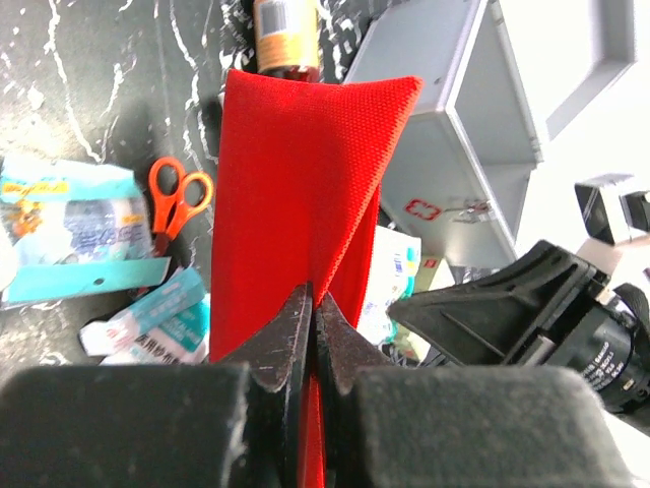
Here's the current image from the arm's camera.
1. the spot at pixel (321, 325) or the red first-aid pouch @ (304, 183) nearer to camera
the spot at pixel (321, 325)
2. Camera-to-spot at pixel (342, 137) range? Use meters.
~0.123 m
3. please estimate depth for the spot at pixel (108, 143)
Use meters.
~0.220 m
4. Given the spot at pixel (564, 173) and the spot at pixel (378, 232), return the one farther from the camera.
the spot at pixel (564, 173)
5. distance from camera to the spot at pixel (171, 68)? Use meters.
~0.245 m
